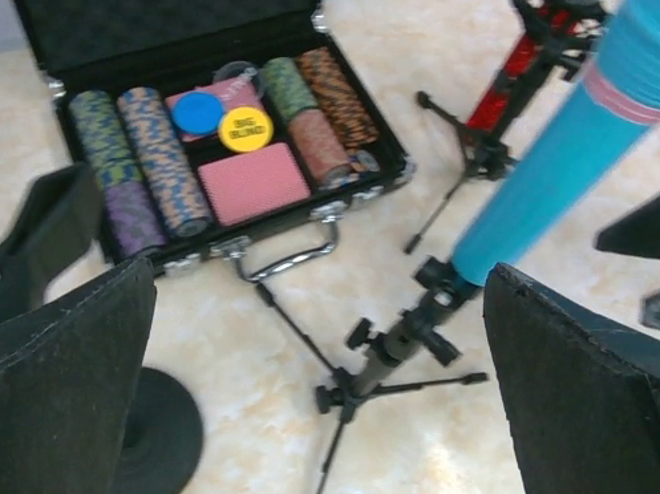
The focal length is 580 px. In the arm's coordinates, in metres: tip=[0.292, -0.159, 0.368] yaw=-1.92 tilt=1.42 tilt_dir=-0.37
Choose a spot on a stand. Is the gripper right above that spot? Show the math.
Stand: at (563, 43)
Spot straight below the gripper: (258, 461)
Error right in the picture ≈ 0.216 m
Error up in the picture ≈ 0.277 m
Picture right, in the arm's axes = (cos(yaw), sin(yaw)) = (cos(-1.92), sin(-1.92)) = (-0.342, -0.940)
Picture up, in the arm's axes = (-sin(yaw), cos(yaw)) = (0.940, -0.342)
Move = error right * picture right + error up * picture up = 0.216 * (-0.342, -0.940) + 0.277 * (0.940, -0.342) = (0.187, -0.298) m
Target = tip + move = (0.292, -0.159) + (0.187, -0.298) = (0.479, -0.457) m
Distance to move = sqrt(0.187^2 + (-0.298)^2) = 0.352 m
Lined up (within 0.02 m)? 0.352 >= 0.02, so no
